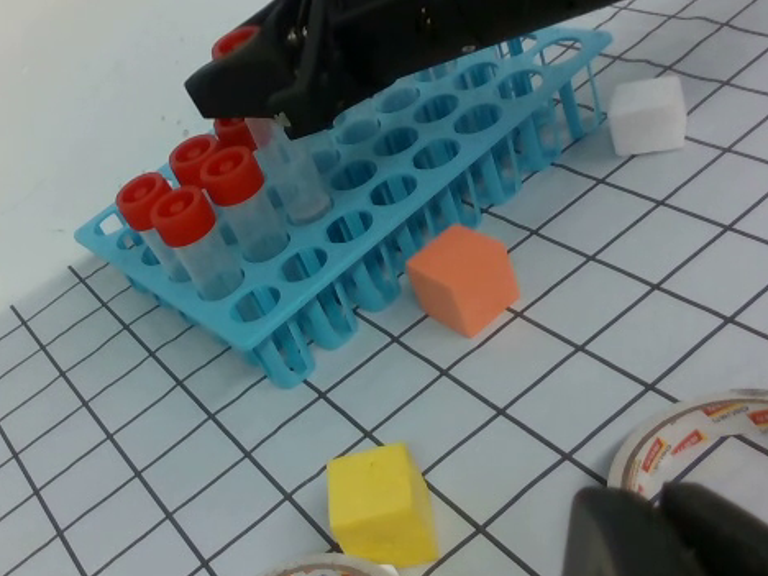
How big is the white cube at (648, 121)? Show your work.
Physical size ≈ 4.2 cm
Edge pixels: (640, 79), (654, 153)
Apparent size = √((654 − 640)² + (153 − 79)²) = 75 px
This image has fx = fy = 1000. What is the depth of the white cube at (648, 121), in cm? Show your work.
Distance from the camera = focal length × physical size / apparent size = 1000 × 4.2 / 75 = 56.0 cm
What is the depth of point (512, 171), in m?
0.567
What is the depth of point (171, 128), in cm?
71.2
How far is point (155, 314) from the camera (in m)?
0.623
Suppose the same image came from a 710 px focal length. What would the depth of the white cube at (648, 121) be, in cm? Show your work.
Distance from the camera = focal length × physical size / apparent size = 710 × 4.2 / 75 = 39.8 cm
